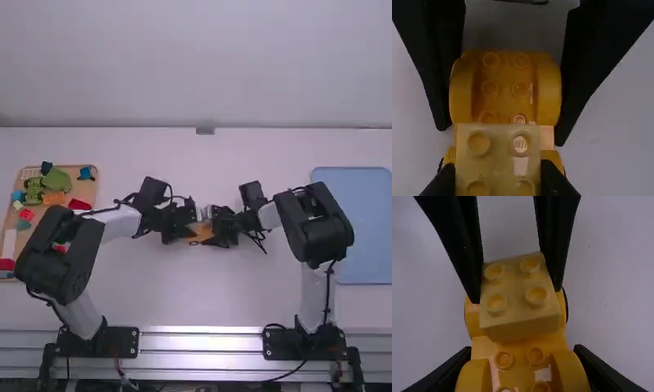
**From fingertips to the pale yellow four-stud block at (x=497, y=162), what's the distance? In centimetres, please.**
The fingertips are 1.0 cm from the pale yellow four-stud block at (x=497, y=162).

